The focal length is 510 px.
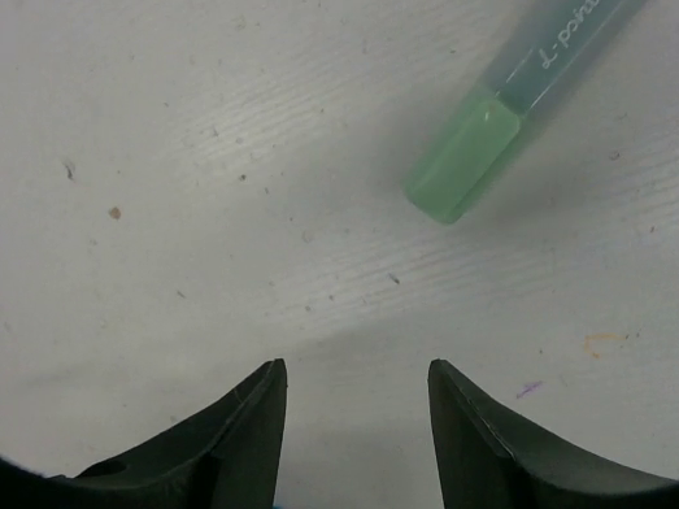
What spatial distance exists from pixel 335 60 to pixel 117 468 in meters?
0.150

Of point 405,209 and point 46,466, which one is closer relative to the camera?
point 405,209

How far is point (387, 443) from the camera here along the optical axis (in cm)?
24.8

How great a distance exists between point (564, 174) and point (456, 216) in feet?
0.127

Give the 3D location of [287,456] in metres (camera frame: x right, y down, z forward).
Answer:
(-0.028, 0.110, 0.275)

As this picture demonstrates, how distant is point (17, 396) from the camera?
336 millimetres

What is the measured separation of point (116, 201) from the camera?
24.0 cm

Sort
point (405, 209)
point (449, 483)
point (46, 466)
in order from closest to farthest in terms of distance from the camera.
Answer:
point (449, 483) < point (405, 209) < point (46, 466)

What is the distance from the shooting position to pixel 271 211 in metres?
0.215

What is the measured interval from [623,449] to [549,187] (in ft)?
0.394

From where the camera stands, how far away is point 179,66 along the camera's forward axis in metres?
0.202

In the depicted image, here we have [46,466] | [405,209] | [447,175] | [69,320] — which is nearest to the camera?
[447,175]

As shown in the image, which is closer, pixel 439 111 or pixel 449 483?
pixel 449 483

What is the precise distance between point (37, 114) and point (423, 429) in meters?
0.227

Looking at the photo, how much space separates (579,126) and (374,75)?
0.070 metres

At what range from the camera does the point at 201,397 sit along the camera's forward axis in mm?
277

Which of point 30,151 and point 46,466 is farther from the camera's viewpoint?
point 46,466

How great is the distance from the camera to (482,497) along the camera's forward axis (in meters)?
0.086

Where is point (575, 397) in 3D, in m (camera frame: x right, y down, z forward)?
(0.098, 0.059, 0.204)

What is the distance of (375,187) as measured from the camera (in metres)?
0.196

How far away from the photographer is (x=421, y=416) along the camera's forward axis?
233 mm

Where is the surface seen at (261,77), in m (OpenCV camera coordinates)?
(-0.029, -0.065, 0.193)

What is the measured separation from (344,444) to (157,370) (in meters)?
0.110
